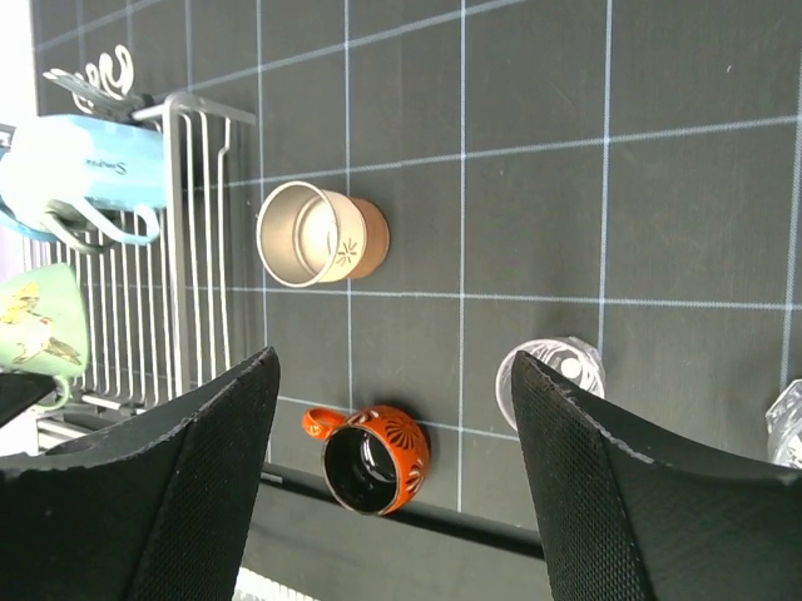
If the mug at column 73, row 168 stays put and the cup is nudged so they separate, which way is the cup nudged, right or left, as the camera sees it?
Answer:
right
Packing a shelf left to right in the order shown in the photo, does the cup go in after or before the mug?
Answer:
after
